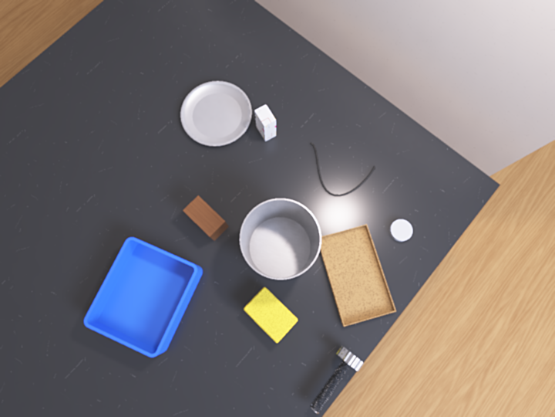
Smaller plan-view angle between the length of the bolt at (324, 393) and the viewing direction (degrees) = 38
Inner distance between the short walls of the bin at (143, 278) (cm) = 16.4
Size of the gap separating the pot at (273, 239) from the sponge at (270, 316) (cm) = 2.0
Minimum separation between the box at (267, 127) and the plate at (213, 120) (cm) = 1.4
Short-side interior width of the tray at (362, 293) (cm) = 10.1
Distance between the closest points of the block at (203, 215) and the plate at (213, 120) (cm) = 12.0
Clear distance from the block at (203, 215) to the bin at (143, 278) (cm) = 5.8
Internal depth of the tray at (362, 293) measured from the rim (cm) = 1.3
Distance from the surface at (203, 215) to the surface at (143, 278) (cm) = 17.3
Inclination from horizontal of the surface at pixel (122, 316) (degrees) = 0
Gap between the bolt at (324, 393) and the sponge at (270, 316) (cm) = 9.1
